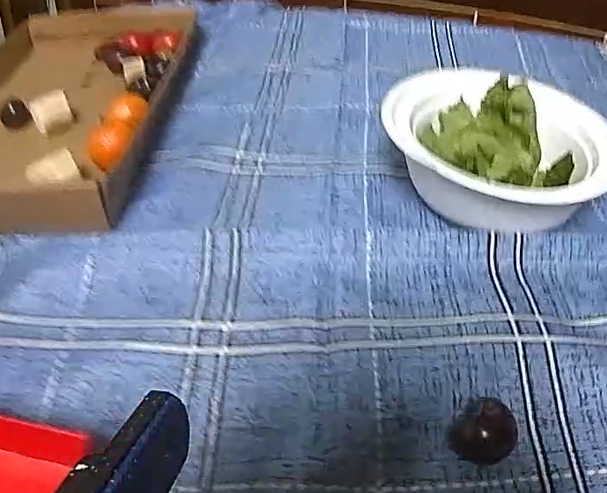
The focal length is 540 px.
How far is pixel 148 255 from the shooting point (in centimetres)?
29.6

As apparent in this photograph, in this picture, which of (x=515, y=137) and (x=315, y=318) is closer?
(x=315, y=318)

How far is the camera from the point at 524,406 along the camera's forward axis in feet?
0.72

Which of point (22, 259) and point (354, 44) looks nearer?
point (22, 259)

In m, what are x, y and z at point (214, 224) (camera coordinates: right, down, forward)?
(-0.053, -0.013, 0.319)

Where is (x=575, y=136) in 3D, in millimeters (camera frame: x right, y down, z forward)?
(176, -73, 314)

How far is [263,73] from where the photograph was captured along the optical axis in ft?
1.52

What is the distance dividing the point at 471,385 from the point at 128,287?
0.604 ft

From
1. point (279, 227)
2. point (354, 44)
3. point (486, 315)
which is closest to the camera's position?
point (486, 315)

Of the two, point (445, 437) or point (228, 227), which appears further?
point (228, 227)

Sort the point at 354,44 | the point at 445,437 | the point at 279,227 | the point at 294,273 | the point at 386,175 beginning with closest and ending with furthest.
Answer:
the point at 445,437 → the point at 294,273 → the point at 279,227 → the point at 386,175 → the point at 354,44

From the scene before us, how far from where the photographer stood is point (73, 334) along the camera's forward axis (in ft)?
0.85

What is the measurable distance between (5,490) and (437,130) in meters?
0.32

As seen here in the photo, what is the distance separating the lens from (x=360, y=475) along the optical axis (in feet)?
0.66

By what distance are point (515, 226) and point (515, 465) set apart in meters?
0.14

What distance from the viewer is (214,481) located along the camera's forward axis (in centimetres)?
20.2

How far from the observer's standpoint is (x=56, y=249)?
30.0 centimetres

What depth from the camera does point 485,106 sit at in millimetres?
309

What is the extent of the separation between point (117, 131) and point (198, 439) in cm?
21.7

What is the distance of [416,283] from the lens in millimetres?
278

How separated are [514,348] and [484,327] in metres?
0.02

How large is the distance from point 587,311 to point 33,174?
13.36 inches

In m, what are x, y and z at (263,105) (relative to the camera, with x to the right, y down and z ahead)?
(-0.034, -0.112, 0.421)
